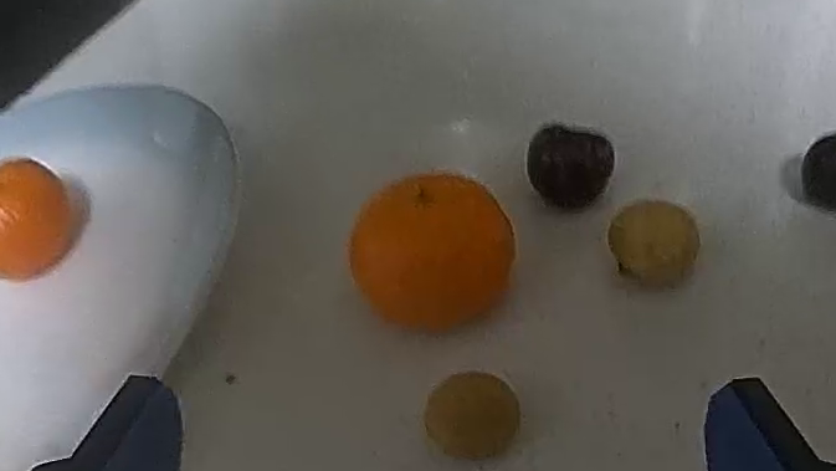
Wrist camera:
**Question:** Does the dark fruit @ (570, 163) exceed the width that fits between gripper fingers opened to 1cm?
[1] Yes [2] No
**Answer:** [1]

**Question:** Centring the dark fruit @ (570, 163) horizontally in the frame: does it need to travel right or left?
[1] right [2] left
**Answer:** [2]

